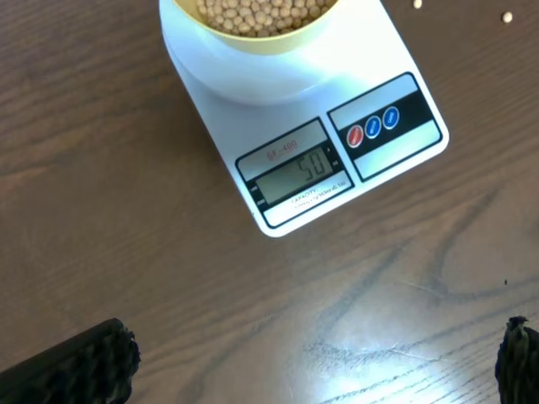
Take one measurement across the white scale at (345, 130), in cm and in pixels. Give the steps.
True span ≈ 15.0 cm
Edge pixels: (206, 126), (395, 28)
Span in pixels = √((395 − 206)² + (126 − 28)²) = 213 px
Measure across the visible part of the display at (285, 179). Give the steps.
True span ≈ 5.1 cm
Edge pixels: (261, 192), (327, 159)
Span in pixels = √((327 − 261)² + (192 − 159)²) = 74 px
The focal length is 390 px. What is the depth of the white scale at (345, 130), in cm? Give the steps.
Depth = focal length × true span / span in pixels = 390 × 15.0 / 213 = 27.5 cm
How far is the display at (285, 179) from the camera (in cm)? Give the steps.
Depth = focal length × true span / span in pixels = 390 × 5.1 / 74 = 26.9 cm
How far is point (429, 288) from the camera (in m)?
0.28
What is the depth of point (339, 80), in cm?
26.9
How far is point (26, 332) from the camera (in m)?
0.28
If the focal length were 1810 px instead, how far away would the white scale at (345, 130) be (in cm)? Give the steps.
Depth = focal length × true span / span in pixels = 1810 × 15.0 / 213 = 127.5 cm
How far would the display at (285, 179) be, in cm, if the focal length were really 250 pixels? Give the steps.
Depth = focal length × true span / span in pixels = 250 × 5.1 / 74 = 17.2 cm
